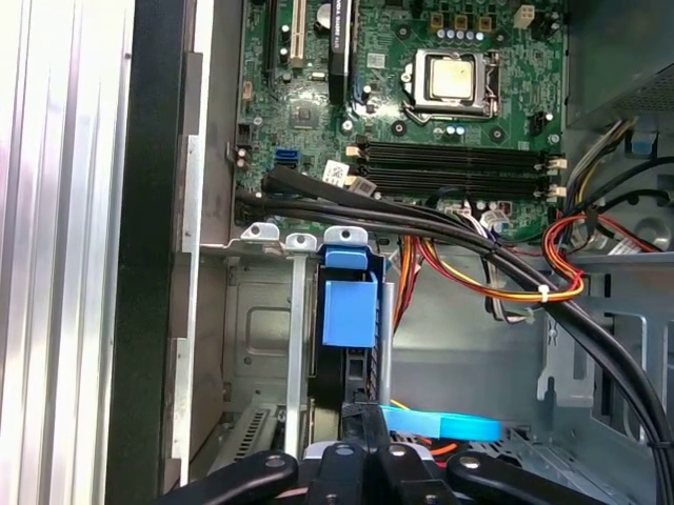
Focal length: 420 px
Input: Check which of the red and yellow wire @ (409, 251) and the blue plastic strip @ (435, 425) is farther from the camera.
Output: the red and yellow wire
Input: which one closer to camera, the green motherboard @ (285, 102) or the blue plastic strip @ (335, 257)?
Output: the blue plastic strip
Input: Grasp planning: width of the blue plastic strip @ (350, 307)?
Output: around 2 centimetres
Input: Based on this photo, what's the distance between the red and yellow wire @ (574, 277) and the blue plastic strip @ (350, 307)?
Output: around 16 centimetres
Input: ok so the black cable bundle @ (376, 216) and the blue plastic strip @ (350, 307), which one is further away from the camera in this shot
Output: the black cable bundle
